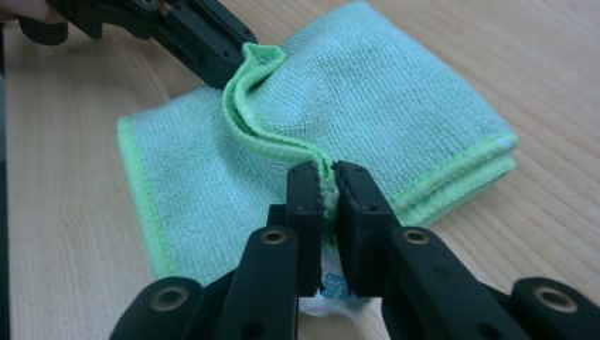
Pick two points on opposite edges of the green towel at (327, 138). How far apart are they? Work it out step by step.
Physical span: about 12.7 cm
Endpoints: (138, 213), (467, 83)
Span in the image = sqrt((467 - 138)^2 + (213 - 83)^2) = 354 px
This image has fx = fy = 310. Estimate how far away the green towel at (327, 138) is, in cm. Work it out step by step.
Depth = focal length * physical span / span in the image = 310 * 12.7 / 354 = 11.1 cm
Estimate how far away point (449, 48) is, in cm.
17.9
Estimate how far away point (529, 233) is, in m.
0.115
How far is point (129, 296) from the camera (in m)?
0.114
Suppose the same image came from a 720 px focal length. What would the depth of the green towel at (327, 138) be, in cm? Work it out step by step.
Depth = focal length * physical span / span in the image = 720 * 12.7 / 354 = 25.8 cm
